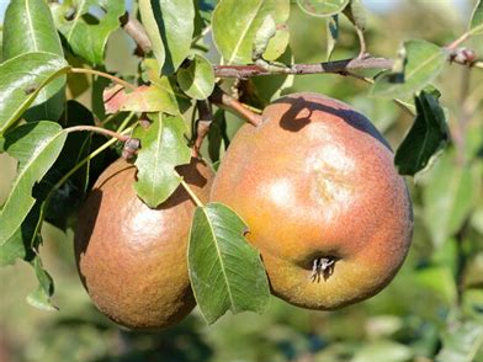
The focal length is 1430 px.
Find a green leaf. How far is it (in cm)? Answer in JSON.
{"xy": [224, 265], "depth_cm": 51.3}
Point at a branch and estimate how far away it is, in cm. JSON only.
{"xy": [306, 68], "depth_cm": 50.5}
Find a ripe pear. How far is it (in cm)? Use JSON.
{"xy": [319, 200], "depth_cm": 49.9}
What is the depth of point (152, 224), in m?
0.519
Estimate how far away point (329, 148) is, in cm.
50.5
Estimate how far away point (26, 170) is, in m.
0.515
